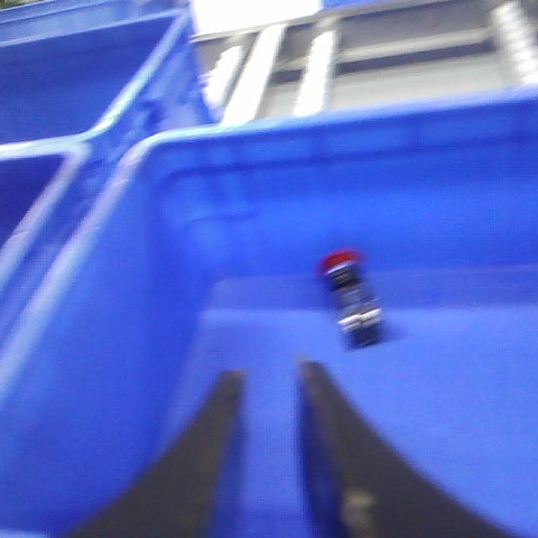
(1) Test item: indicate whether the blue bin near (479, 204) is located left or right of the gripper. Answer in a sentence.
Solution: To reach the blue bin near (479, 204), the hand has to go right.
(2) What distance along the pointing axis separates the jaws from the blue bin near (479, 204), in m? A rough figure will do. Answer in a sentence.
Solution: In the gripper's forward direction, the gap from the tips to the blue bin near (479, 204) measures 0.32 m.
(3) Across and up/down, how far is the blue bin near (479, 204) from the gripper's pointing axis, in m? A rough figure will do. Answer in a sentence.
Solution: To center the blue bin near (479, 204) on the tool axis, the gripper moves 0.16 m right and 0.04 m down.
